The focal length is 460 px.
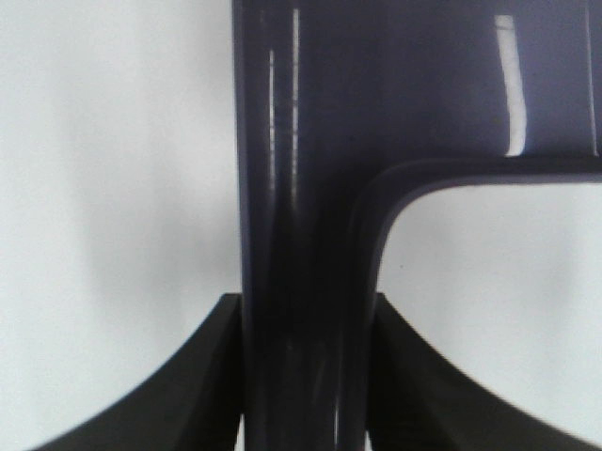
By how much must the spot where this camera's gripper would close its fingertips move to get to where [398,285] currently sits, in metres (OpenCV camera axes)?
(0.037, -0.002, 0.051)

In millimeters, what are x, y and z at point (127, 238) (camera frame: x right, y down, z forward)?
(-58, 11, 157)

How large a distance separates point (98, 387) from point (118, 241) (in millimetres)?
57

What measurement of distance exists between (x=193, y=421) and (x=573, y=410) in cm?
17.8

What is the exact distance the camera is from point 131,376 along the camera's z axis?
0.563 ft

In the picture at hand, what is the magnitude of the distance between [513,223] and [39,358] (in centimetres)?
17.6

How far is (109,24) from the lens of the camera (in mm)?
143

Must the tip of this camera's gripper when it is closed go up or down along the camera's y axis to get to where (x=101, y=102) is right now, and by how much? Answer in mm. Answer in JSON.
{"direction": "up", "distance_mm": 64}

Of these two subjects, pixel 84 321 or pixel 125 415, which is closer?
pixel 125 415

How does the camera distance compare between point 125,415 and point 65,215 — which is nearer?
point 125,415

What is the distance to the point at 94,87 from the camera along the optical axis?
0.147 meters

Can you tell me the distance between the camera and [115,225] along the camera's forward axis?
0.513ft

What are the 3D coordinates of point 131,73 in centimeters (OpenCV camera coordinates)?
(-5.3, -4.1, 14.6)

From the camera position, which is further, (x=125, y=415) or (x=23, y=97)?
(x=23, y=97)

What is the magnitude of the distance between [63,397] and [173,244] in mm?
72

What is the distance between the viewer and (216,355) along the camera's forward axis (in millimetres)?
87

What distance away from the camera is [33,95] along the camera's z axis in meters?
0.146

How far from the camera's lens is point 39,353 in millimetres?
166

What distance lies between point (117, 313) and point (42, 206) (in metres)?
0.044

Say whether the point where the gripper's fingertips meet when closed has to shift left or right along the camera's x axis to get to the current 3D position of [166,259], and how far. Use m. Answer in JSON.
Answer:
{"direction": "left", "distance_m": 0.046}

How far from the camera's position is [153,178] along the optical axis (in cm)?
15.3

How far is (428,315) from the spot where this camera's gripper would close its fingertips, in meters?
0.073

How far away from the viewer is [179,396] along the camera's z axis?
0.073m

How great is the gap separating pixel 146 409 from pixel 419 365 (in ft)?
0.151

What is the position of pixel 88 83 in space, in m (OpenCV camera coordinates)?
(-0.066, -0.038, 0.146)
